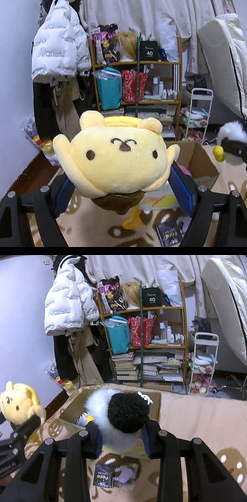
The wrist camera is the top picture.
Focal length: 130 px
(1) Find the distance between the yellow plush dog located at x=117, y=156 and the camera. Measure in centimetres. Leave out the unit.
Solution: 8.1
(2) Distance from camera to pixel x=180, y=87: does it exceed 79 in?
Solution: no
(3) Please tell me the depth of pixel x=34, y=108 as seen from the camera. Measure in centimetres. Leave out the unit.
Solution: 79.4
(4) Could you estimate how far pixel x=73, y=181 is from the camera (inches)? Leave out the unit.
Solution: 3.1
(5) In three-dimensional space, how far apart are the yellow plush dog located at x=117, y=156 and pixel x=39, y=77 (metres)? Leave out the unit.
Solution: 0.693
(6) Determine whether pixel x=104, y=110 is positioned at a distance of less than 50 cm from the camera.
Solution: no
